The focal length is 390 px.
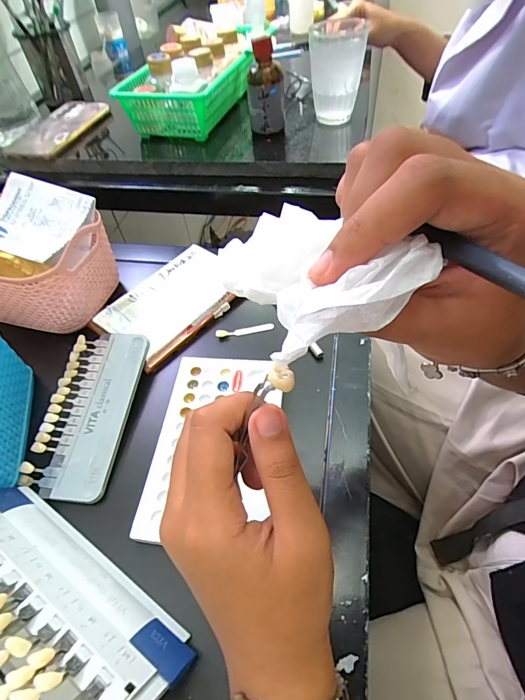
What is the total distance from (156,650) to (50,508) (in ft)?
0.417

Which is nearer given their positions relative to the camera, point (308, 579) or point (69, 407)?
point (308, 579)

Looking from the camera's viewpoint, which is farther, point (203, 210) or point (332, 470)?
point (203, 210)

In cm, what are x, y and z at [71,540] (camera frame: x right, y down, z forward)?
(-12.8, 12.7, 25.8)

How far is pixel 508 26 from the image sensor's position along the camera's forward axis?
1.509ft

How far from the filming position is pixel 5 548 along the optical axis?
0.232 meters

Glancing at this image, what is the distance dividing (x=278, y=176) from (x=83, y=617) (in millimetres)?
439

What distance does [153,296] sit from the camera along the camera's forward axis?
399 millimetres

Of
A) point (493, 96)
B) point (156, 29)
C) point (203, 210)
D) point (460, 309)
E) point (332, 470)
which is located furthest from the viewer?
point (156, 29)

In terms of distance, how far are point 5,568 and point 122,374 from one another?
15.7 cm

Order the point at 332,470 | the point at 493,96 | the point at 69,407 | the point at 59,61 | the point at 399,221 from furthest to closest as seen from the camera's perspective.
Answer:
the point at 59,61, the point at 493,96, the point at 69,407, the point at 332,470, the point at 399,221

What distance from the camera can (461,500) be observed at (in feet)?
1.284

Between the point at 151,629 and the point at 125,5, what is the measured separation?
1048 millimetres

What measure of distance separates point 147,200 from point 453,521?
1.618 feet

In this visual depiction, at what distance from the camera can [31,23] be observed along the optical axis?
22.68 inches

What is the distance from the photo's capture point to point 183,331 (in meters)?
0.371

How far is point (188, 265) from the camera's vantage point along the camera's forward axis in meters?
0.424

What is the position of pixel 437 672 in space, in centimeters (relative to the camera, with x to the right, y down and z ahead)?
(13.8, 25.5, 30.5)

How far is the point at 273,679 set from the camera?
0.150m

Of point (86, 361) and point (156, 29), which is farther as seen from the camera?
point (156, 29)

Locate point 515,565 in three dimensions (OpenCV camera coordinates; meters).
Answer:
(0.192, 0.163, 0.293)

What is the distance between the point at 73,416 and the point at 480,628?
38.2 cm

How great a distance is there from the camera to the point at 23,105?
22.08 inches
